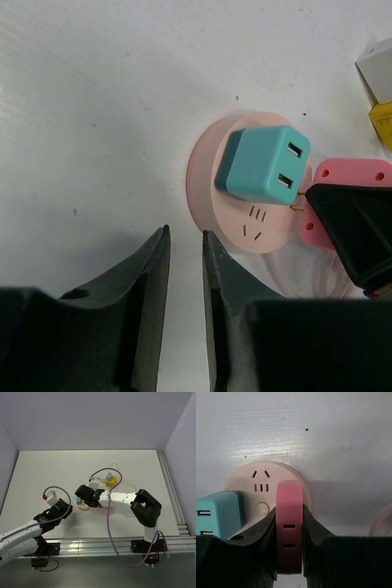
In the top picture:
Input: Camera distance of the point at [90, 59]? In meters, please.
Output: Around 0.180m.
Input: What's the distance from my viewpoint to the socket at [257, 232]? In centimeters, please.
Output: The camera is 22.2cm from the socket at [257, 232].
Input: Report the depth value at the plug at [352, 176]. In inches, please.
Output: It's about 8.2in away.
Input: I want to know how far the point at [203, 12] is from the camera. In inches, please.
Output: Somewhere near 8.6in.
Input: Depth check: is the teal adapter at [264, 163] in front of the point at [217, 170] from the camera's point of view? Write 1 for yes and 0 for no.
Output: 1
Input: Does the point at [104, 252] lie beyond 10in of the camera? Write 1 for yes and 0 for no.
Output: 0
